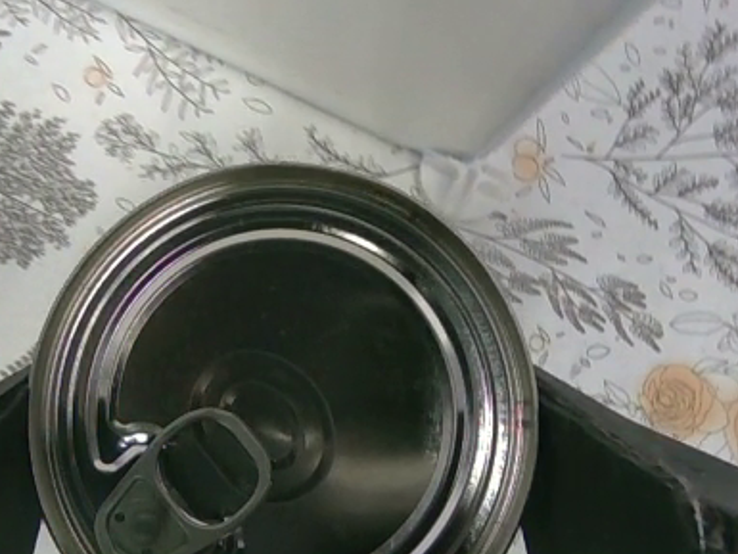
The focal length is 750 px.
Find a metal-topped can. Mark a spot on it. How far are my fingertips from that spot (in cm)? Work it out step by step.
Where the fingertips would meet: pixel (281, 374), depth ≈ 14.9 cm
Metal-topped can: pixel (284, 424), depth ≈ 11.9 cm
Forward = object depth − fingertip depth = 11.9 − 14.9 = -3.0 cm
Right of the fingertips ≈ 0.1 cm
Down from the fingertips ≈ 0.4 cm
Straight-line distance = √(forward² + right² + down²) = √((-3.0)² + 0.1² + 0.4²) = 3.0 cm
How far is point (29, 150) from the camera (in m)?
0.285
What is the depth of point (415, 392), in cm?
11.6
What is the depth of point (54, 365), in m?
0.119
